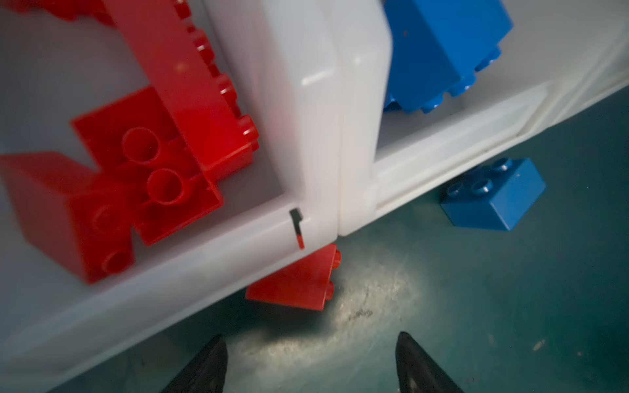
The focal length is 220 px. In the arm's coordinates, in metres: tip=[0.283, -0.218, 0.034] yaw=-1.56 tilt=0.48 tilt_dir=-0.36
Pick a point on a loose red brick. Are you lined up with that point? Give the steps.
Loose red brick: at (299, 282)
Going straight down, the gripper lands at: (298, 308)
Error right in the image ≈ -0.002 m
Error up in the image ≈ 0.018 m
Image right, in the arm's axes = (cos(yaw), sin(yaw)) = (cos(-1.56), sin(-1.56)) = (0.011, -1.000)
Image up, in the arm's axes = (-sin(yaw), cos(yaw)) = (1.000, 0.011)
Move = error right × image right + error up × image up = -0.002 × (0.011, -1.000) + 0.018 × (1.000, 0.011) = (0.018, 0.002) m
Target = tip + move = (0.283, -0.218) + (0.018, 0.002) = (0.301, -0.216) m
Distance to move = √(0.018² + 0.002²) = 0.018 m
Lined up (within 0.02 m)? 0.018 < 0.02, so yes
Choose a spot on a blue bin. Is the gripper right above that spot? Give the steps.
Blue bin: at (459, 136)
Going straight down, the gripper lands at: (298, 308)
Error right in the image ≈ 0.057 m
Error up in the image ≈ 0.077 m
Image right, in the arm's axes = (cos(yaw), sin(yaw)) = (cos(-1.56), sin(-1.56)) = (0.011, -1.000)
Image up, in the arm's axes = (-sin(yaw), cos(yaw)) = (1.000, 0.011)
Move = error right × image right + error up × image up = 0.057 × (0.011, -1.000) + 0.077 × (1.000, 0.011) = (0.078, -0.056) m
Target = tip + move = (0.283, -0.218) + (0.078, -0.056) = (0.361, -0.274) m
Distance to move = √(0.078² + (-0.056)²) = 0.096 m
Lined up (within 0.02 m)? 0.096 ≥ 0.02, so no
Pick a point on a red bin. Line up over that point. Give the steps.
Red bin: at (204, 251)
Going straight down, the gripper lands at: (298, 308)
Error right in the image ≈ -0.036 m
Error up in the image ≈ 0.039 m
Image right, in the arm's axes = (cos(yaw), sin(yaw)) = (cos(-1.56), sin(-1.56)) = (0.011, -1.000)
Image up, in the arm's axes = (-sin(yaw), cos(yaw)) = (1.000, 0.011)
Move = error right × image right + error up × image up = -0.036 × (0.011, -1.000) + 0.039 × (1.000, 0.011) = (0.039, 0.036) m
Target = tip + move = (0.283, -0.218) + (0.039, 0.036) = (0.322, -0.182) m
Distance to move = √(0.039² + 0.036²) = 0.053 m
Already lined up (within 0.02 m)? 0.053 ≥ 0.02, so no
